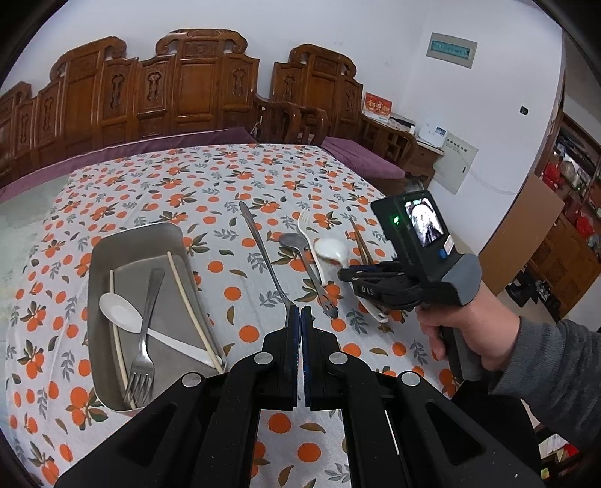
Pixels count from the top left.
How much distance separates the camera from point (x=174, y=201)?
37.5 centimetres.

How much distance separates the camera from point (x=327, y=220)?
43.4 centimetres.

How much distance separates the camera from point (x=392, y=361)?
24.4 centimetres.

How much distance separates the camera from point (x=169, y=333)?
20.8 centimetres.

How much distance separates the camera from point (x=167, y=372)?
17.8 centimetres.

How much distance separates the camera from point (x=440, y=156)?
149.1 centimetres.

